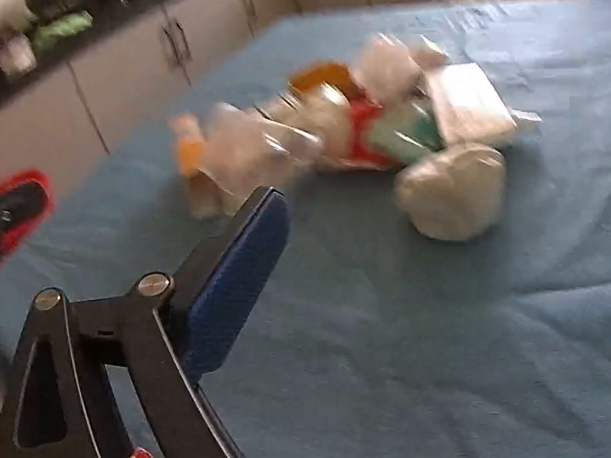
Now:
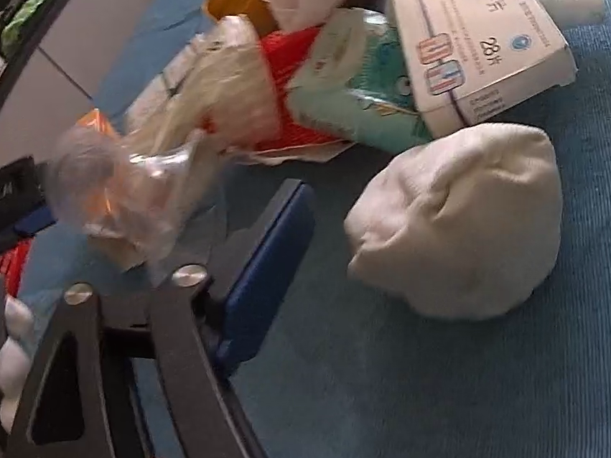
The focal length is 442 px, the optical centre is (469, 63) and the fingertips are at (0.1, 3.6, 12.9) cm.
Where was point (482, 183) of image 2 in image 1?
[474, 161]
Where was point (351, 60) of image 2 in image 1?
[404, 123]
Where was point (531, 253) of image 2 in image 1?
[488, 201]
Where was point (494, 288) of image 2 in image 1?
[468, 215]
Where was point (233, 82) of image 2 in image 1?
[331, 118]
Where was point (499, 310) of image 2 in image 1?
[465, 234]
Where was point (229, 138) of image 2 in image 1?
[318, 148]
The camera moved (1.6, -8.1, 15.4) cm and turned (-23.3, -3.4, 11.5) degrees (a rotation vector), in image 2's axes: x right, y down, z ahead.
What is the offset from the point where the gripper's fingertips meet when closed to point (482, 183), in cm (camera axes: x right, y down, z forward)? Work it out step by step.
Same point in image 1: (474, 161)
Lens distortion: small
With the camera's turn undone = (474, 161) rotated by (23.3, 3.4, -11.5) degrees = (502, -26)
Parallax in y = -26 - 183 = -209 px
Pixels from centre = -26 - 63 = -89 px
Depth = (focal length * move down - pixels from centre * move ahead) / parallax = (442 * (-8.1) - (-89) * 15.4) / (-209) = (-3580.2 - (-1370.6)) / (-209) = -2209.6 / (-209) = 10.6 cm
Right of the camera = (x - centre x) * depth / focal length = (482 - 469) * 10.6 / 442 = 0.3 cm
Down from the camera = (y - centre y) * depth / focal length = (183 - 63) * 10.6 / 442 = 2.9 cm
From the fingertips = (right, down, depth) - fingertips = (0.3, 2.9, 10.6) - (0.1, 3.6, 12.9) = (0.2, -0.7, -2.3) cm
Between the fingers? maybe
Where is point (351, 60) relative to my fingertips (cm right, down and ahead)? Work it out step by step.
Same point in image 1: (404, 123)
Lens distortion: small
With the camera's turn undone = (404, 123) rotated by (23.3, 3.4, -11.5) degrees = (425, -49)
Parallax in y = -49 - 60 = -109 px
Pixels from centre = -49 - 63 = -112 px
Depth = (focal length * move down - pixels from centre * move ahead) / parallax = (442 * (-8.1) - (-112) * 15.4) / (-109) = (-3580.2 - (-1724.8)) / (-109) = -1855.4 / (-109) = 17.0 cm
Right of the camera = (x - centre x) * depth / focal length = (351 - 469) * 17.0 / 442 = -4.5 cm
Down from the camera = (y - centre y) * depth / focal length = (60 - 63) * 17.0 / 442 = -0.1 cm
From the fingertips = (right, down, depth) - fingertips = (-4.5, -0.1, 17.0) - (0.1, 3.6, 12.9) = (-4.6, -3.7, 4.1) cm
Between the fingers? no
